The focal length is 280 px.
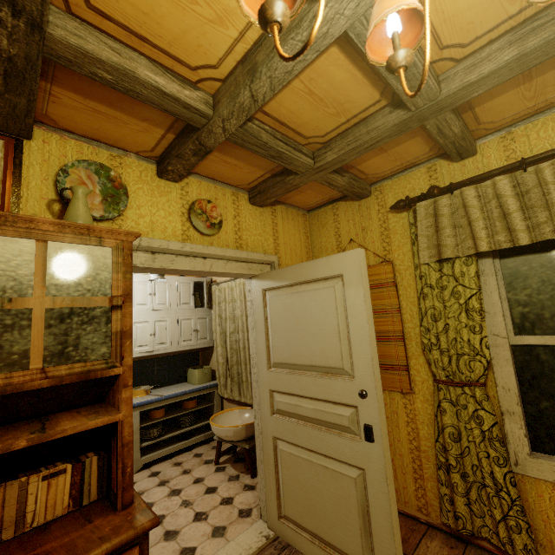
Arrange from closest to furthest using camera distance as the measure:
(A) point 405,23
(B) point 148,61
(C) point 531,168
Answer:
1. (A) point 405,23
2. (B) point 148,61
3. (C) point 531,168

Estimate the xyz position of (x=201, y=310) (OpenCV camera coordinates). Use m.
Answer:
(-1.22, 0.54, 4.45)

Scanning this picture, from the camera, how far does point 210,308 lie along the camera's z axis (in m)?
4.57

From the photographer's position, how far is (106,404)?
1.42m

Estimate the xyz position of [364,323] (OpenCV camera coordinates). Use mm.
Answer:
(545, 285, 1736)

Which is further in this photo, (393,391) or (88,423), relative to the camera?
(393,391)

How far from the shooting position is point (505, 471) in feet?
5.92

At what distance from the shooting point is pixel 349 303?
5.98 ft

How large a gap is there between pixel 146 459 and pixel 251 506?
1.63 m

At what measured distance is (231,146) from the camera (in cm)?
193

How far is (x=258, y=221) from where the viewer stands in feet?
8.74

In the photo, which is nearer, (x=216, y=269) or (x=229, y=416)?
(x=216, y=269)

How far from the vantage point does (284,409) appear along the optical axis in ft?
7.19

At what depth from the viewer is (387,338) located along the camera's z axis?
247cm

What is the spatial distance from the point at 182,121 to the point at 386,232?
1.88 metres

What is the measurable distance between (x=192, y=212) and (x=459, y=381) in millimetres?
2356

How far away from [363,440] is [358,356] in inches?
19.7

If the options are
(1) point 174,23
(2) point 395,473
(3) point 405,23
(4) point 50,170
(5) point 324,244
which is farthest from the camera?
(5) point 324,244

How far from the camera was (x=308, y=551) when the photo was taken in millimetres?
1969

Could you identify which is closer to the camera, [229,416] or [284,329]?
[284,329]

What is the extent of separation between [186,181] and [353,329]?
1.67 metres

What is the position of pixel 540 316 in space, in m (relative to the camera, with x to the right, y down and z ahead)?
(1.76, 0.26, 1.86)

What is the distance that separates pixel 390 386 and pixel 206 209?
2.18 metres
